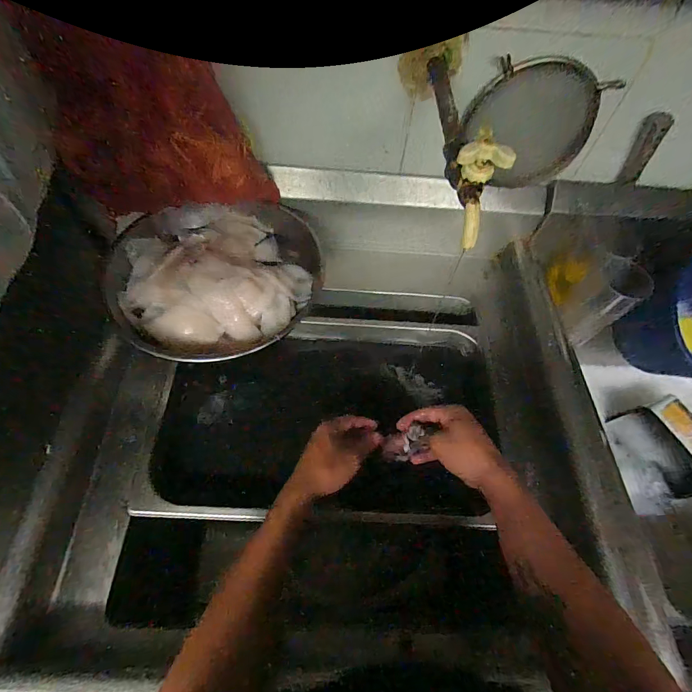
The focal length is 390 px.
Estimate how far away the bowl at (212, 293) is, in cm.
60.0
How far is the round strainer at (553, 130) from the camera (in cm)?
60.4
